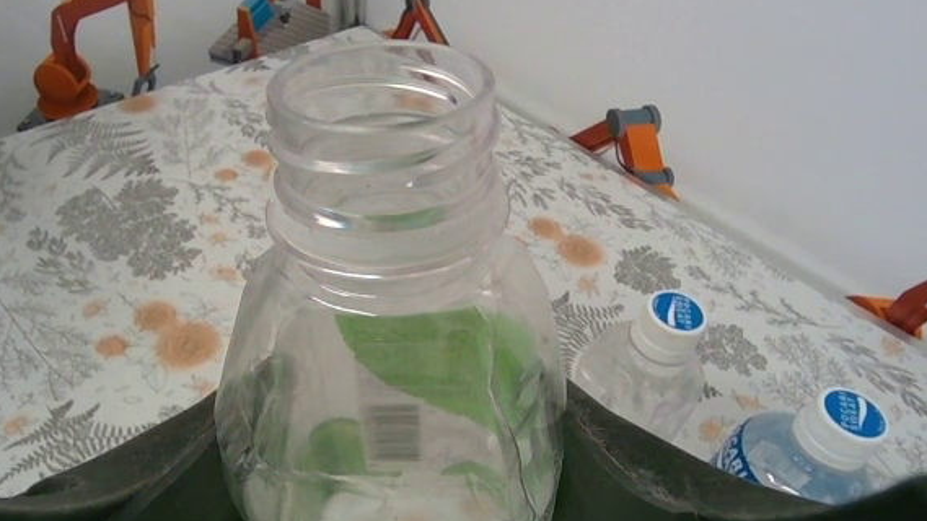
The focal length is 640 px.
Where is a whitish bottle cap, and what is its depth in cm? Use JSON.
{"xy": [839, 427], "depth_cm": 26.8}
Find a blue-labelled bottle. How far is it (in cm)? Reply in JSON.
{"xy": [810, 455], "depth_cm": 27.9}
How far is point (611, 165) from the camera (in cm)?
69.6
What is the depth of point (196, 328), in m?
0.491
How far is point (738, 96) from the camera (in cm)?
57.4
